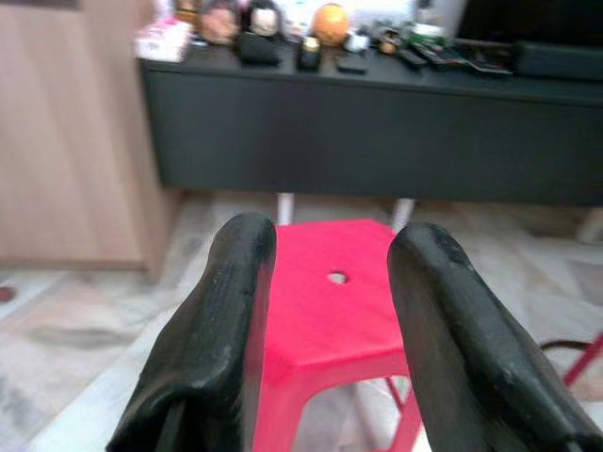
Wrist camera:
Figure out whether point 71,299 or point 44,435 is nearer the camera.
Point 44,435

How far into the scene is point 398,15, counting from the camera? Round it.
Approximately 122 centimetres

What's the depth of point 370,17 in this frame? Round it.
Approximately 121 centimetres

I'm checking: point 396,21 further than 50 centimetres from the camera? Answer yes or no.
Yes

